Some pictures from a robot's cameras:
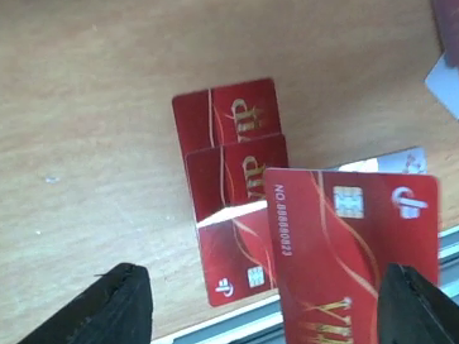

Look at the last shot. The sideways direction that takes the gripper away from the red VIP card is left.
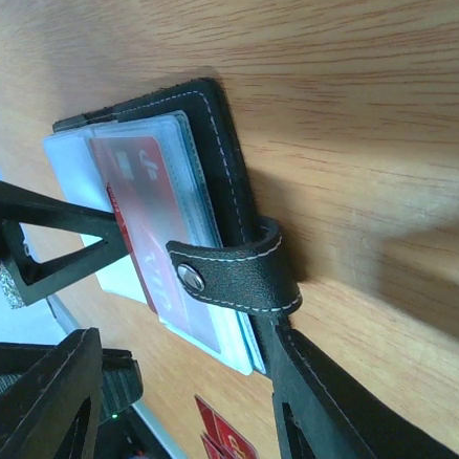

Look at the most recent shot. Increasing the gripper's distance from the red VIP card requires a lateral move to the right.
